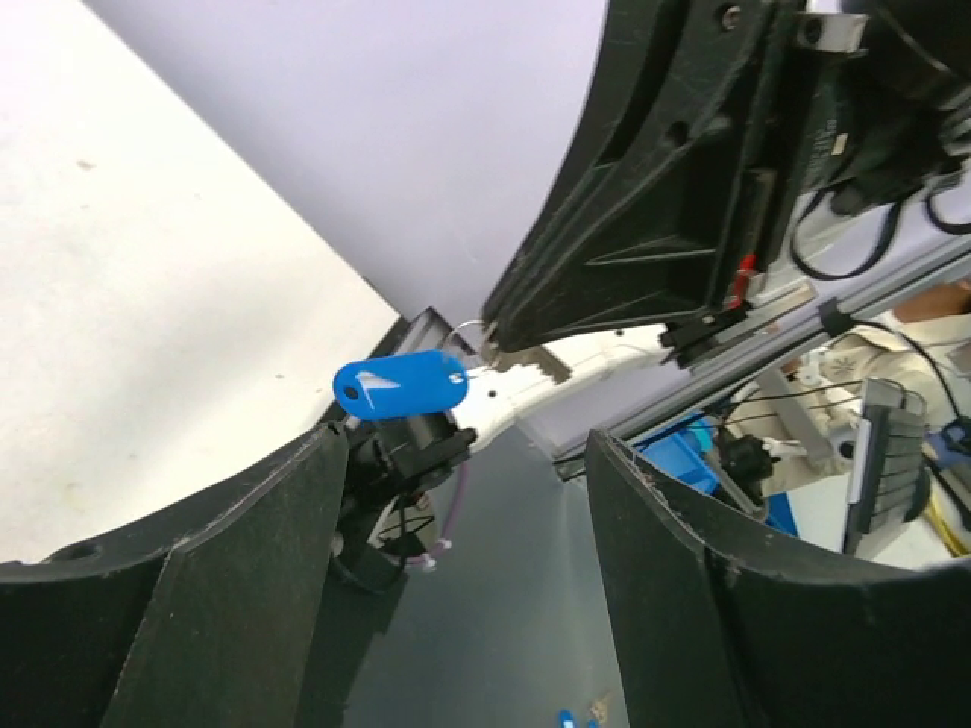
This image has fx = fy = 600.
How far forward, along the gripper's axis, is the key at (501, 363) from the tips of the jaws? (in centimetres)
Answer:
That'd be 4.2 cm.
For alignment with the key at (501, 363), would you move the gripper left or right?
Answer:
It's right for the key at (501, 363).
